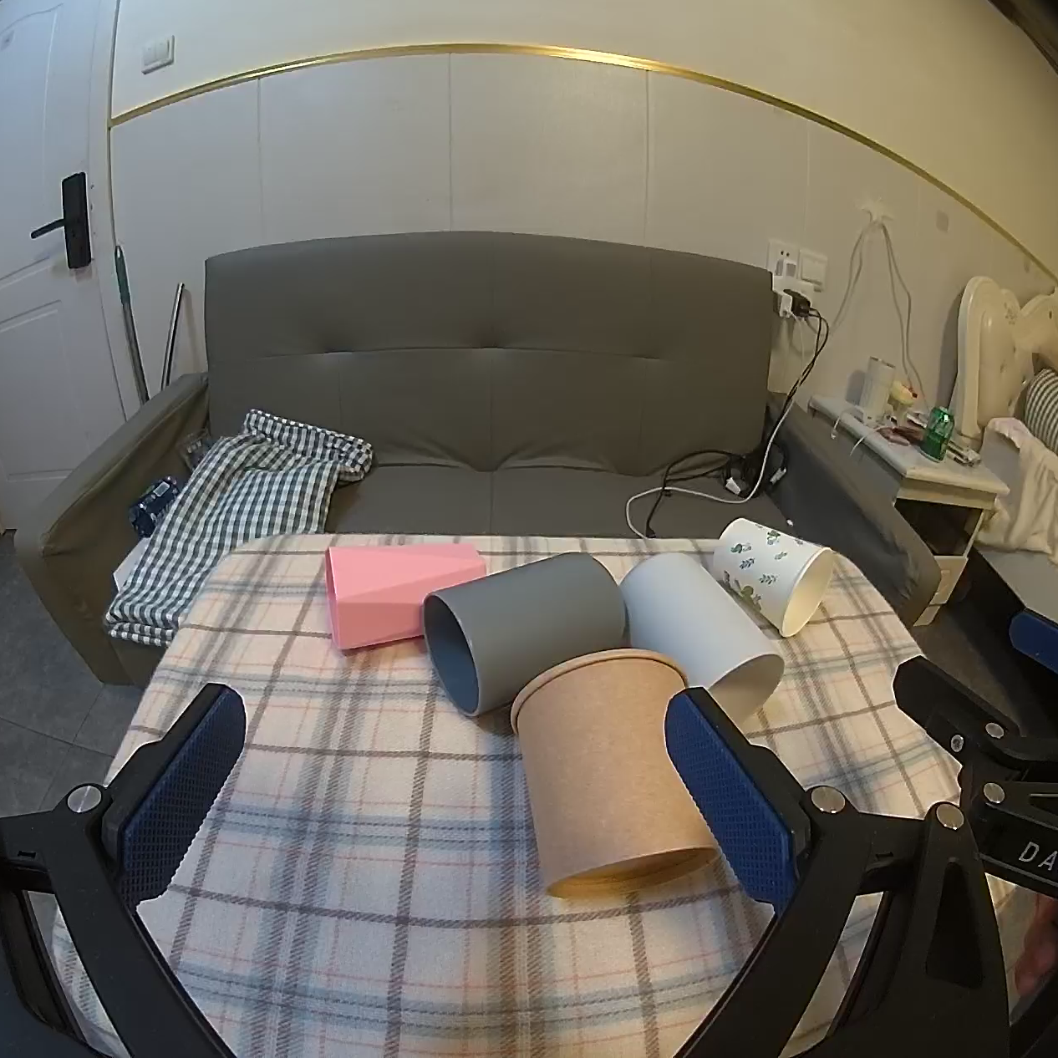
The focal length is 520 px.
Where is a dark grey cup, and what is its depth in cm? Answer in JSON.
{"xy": [521, 631], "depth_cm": 25.5}
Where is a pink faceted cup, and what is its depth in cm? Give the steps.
Location: (397, 590)
Edge pixels: (404, 544), (407, 640)
Apparent size = √((407 − 404)² + (640 − 544)²) = 96 px
True size ≈ 5.8 cm
Depth = focal length × true size ÷ apparent size = 520 × 5.8 ÷ 96 = 31.4 cm
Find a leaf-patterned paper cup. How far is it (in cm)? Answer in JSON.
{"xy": [777, 574], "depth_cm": 30.5}
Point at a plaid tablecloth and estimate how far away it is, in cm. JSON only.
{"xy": [338, 807], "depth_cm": 22.9}
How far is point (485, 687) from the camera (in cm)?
24.6
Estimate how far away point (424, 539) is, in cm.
42.1
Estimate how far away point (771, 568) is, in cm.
31.1
